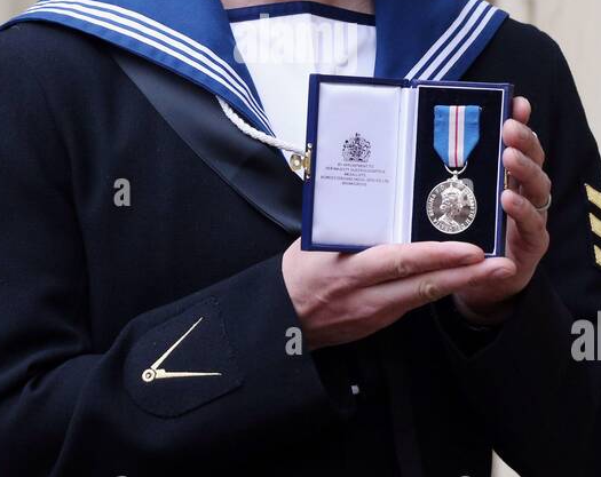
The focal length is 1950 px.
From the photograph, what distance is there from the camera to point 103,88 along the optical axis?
6.88ft

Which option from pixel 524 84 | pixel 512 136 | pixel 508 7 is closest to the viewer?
pixel 512 136

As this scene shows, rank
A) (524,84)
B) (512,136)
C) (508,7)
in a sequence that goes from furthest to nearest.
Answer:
(508,7) → (524,84) → (512,136)

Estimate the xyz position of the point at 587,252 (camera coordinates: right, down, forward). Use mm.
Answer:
(329, 16, 2246)

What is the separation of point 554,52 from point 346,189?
0.55m

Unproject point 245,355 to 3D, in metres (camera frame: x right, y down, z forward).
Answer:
(-0.05, 0.12, 1.95)

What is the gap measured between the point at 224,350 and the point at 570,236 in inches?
19.1

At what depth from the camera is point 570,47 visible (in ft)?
13.7

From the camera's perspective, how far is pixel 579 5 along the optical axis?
4.14 meters

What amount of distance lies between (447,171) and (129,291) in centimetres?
41

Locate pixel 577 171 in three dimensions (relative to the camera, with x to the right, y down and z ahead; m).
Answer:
(0.32, -0.08, 2.26)

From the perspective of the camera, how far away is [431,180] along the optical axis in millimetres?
1861

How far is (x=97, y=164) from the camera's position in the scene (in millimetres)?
2067

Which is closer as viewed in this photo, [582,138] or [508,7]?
[582,138]

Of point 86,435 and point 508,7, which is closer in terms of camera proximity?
point 86,435

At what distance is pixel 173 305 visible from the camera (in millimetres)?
2020

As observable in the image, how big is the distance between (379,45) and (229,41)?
0.55ft

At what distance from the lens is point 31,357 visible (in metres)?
1.99

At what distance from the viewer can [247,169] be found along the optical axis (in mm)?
2080

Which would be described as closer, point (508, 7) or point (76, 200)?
point (76, 200)

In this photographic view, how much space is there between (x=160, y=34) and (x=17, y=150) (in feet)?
0.66

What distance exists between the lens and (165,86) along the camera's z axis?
2.09 metres

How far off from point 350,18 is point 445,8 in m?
0.12
